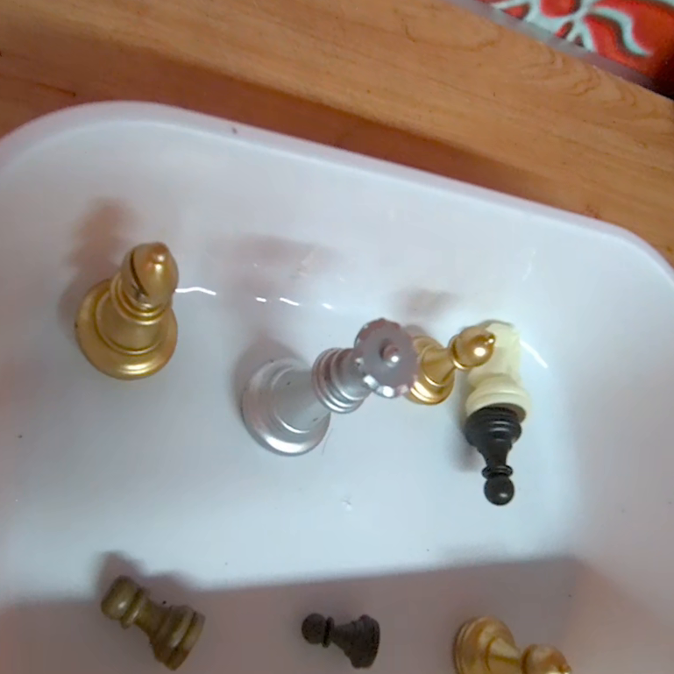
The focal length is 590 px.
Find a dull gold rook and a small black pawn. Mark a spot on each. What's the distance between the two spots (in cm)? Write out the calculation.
Dull gold rook: at (157, 625), depth ≈ 16.5 cm
Small black pawn: at (341, 638), depth ≈ 18.9 cm
Difference in the image plane ≈ 5.4 cm
Depth difference = 18.9 - 16.5 = 2.4 cm
Straight-line distance = √(difference in the image plane² + depth difference²) = √(5.4² + 2.4²) = 5.9 cm
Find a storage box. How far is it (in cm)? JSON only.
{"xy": [363, 533], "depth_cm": 20.8}
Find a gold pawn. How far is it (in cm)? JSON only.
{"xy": [512, 660], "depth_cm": 20.6}
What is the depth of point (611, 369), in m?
0.236
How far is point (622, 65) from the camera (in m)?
0.373
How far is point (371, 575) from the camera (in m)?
0.206
